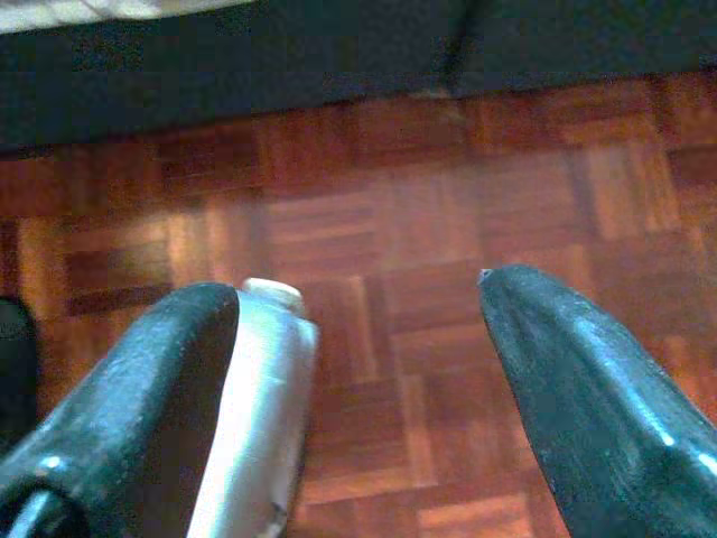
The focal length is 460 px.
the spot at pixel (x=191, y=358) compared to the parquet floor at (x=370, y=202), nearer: The spot at pixel (x=191, y=358)
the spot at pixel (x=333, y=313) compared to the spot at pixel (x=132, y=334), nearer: The spot at pixel (x=132, y=334)
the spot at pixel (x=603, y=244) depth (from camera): 585 mm
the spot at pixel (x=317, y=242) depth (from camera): 568 mm
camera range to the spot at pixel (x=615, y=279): 582 mm
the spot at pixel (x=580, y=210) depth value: 587 mm
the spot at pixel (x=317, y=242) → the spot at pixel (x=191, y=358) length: 501 mm
